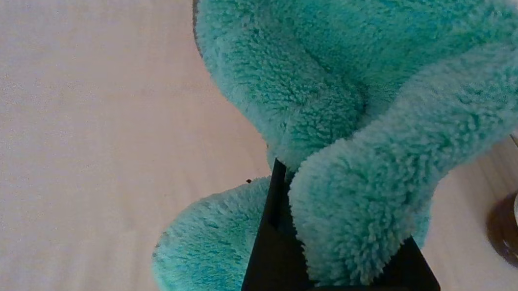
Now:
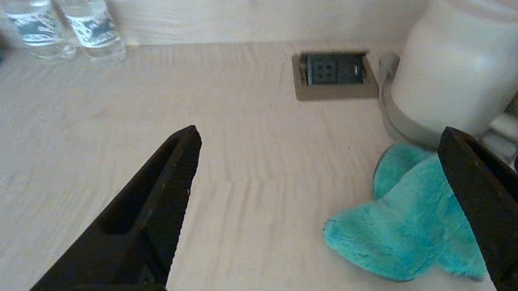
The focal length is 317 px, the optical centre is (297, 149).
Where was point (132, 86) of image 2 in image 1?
out of view
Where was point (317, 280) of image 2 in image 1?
out of view
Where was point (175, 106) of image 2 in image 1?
[34, 102]
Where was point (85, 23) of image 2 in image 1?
out of view
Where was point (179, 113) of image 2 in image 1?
[43, 115]
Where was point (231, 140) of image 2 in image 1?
[134, 155]
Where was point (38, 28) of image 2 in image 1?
out of view
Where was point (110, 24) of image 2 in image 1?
out of view
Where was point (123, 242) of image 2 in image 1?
on the gripper
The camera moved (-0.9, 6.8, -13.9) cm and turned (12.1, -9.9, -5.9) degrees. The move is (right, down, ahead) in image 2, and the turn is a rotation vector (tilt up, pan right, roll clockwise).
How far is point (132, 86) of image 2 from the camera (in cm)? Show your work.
In image 1: out of view, so can't triangulate
Depth by eye ≈ 51.9 cm
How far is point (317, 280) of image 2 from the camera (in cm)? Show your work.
In image 1: out of view, so can't triangulate
Depth by eye ≈ 31.8 cm
